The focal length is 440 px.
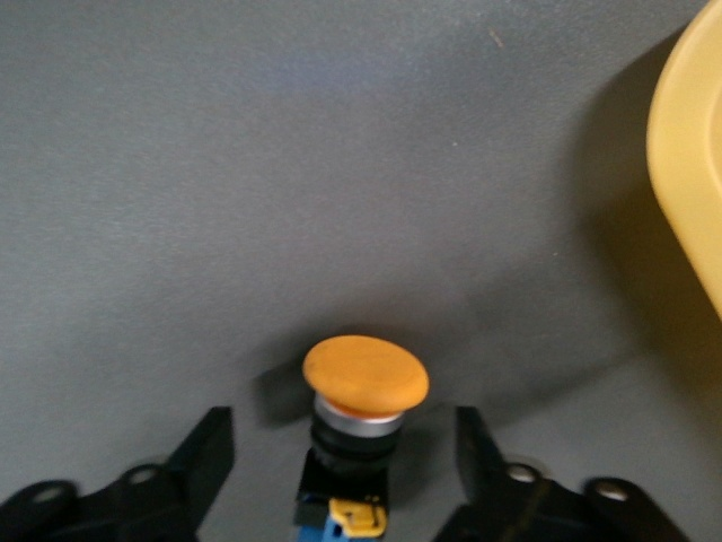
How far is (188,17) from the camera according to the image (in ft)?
0.421

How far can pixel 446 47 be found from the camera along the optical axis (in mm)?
130

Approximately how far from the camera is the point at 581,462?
16.8 centimetres

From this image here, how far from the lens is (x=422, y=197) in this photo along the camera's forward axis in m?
0.141

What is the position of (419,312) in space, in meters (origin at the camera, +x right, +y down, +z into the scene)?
(0.019, 0.014, 0.152)

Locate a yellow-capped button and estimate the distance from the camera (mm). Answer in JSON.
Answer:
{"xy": [363, 377], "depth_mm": 133}

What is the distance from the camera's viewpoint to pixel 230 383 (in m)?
0.160

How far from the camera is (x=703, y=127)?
104mm

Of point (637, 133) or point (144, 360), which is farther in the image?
point (144, 360)

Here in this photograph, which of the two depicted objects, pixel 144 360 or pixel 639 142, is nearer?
pixel 639 142

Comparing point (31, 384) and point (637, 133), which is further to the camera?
point (31, 384)

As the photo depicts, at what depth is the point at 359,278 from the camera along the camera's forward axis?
14.9cm

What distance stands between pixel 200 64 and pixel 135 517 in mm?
122

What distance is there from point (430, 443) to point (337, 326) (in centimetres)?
5.9

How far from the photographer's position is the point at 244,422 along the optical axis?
0.540 feet

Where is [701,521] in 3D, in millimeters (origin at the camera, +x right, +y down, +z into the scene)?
(135, 100, 174)

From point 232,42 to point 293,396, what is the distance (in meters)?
0.120

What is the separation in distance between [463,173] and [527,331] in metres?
0.060
